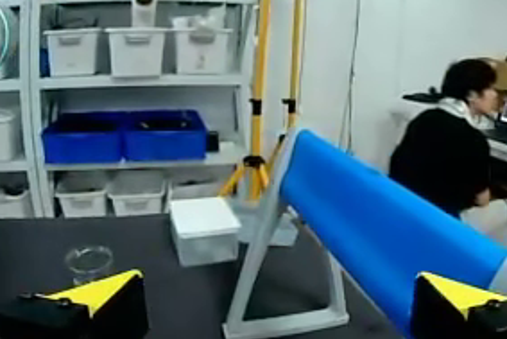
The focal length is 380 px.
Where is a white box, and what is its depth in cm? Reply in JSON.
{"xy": [205, 226], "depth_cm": 59.0}
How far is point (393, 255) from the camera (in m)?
0.20
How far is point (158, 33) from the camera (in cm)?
161.9
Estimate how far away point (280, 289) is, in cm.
53.9
